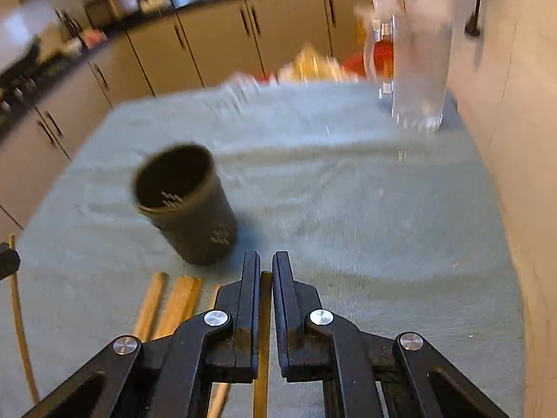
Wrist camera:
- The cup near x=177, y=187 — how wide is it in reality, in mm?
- approx. 69 millimeters
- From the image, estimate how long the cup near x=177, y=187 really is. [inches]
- approx. 4.9 inches
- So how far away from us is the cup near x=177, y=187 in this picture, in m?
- approx. 0.291 meters
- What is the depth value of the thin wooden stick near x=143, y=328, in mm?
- approx. 254 millimeters
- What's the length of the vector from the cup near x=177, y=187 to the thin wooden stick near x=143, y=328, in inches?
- approx. 6.0 inches
